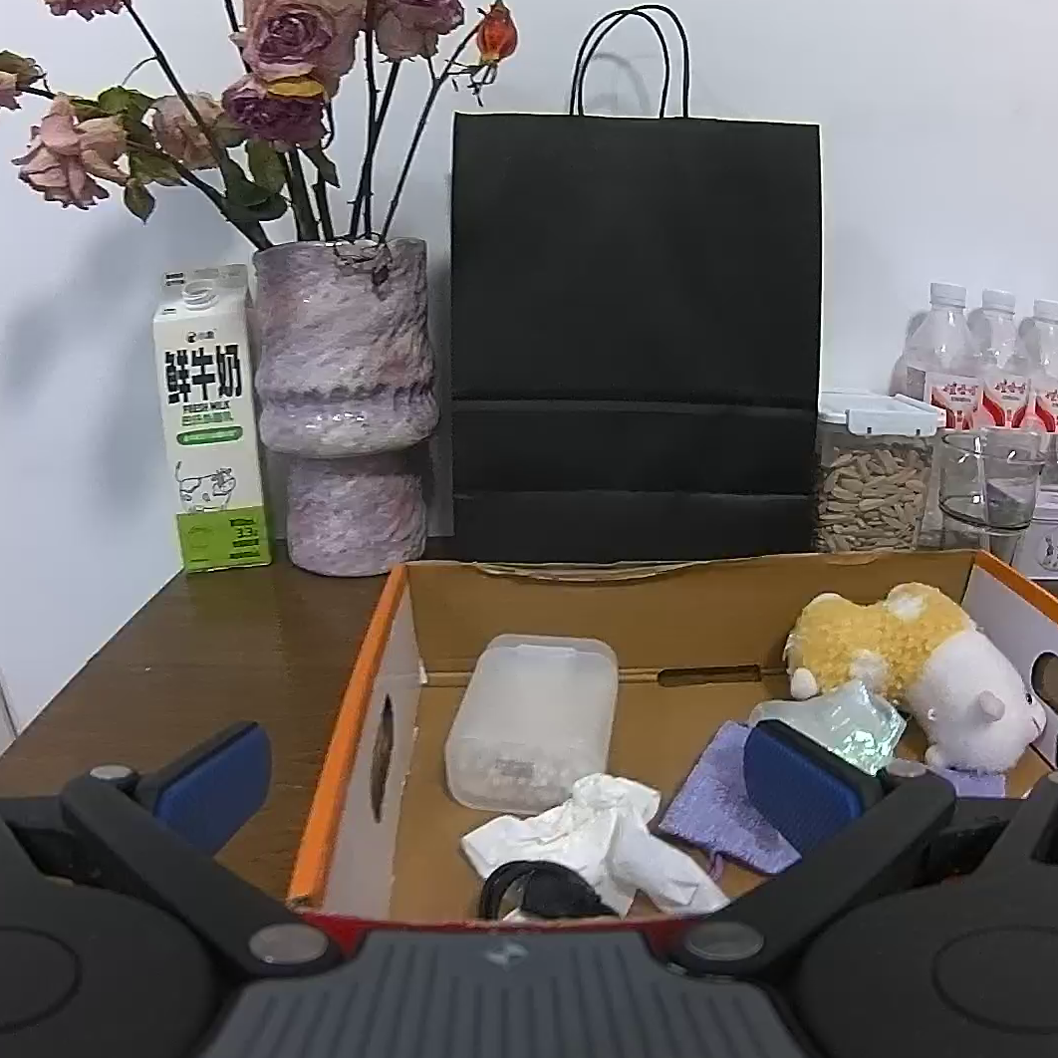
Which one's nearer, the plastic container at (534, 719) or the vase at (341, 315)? plastic container
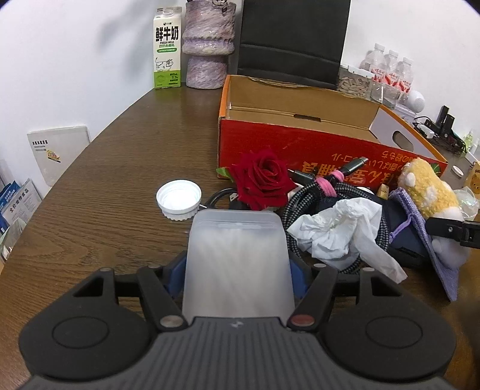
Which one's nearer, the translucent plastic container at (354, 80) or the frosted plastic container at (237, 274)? frosted plastic container
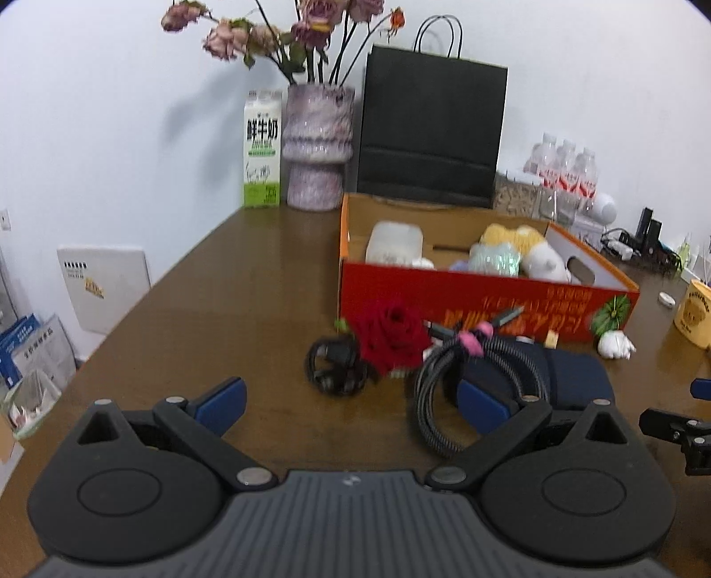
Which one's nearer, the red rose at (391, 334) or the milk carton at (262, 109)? red rose
